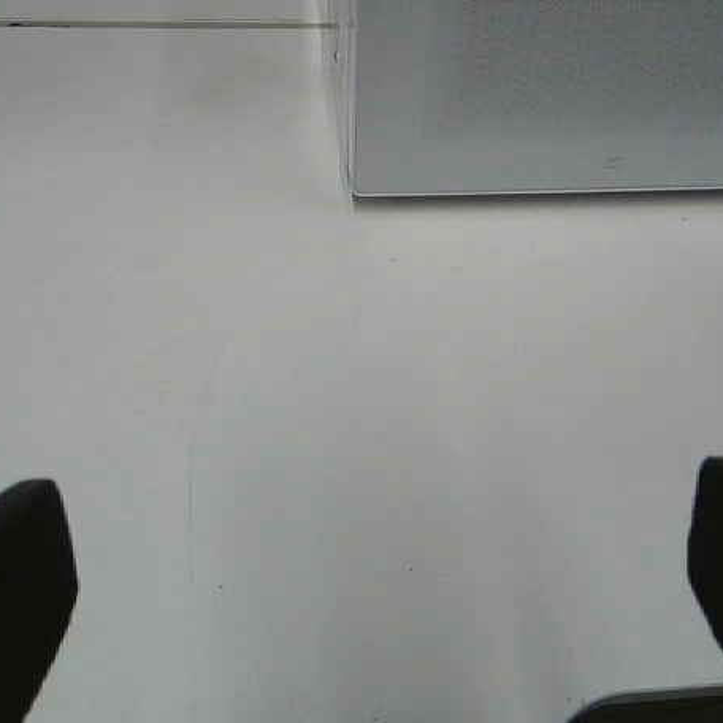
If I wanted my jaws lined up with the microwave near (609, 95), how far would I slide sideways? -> 6 in to the right
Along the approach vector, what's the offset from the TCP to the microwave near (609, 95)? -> Approximately 16 in
